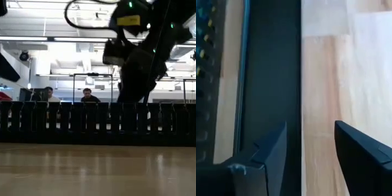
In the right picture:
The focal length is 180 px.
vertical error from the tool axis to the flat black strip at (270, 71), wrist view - Up: 2.4 cm
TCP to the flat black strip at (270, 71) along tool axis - 5.4 cm
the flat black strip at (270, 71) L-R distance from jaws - Left: 3.2 cm
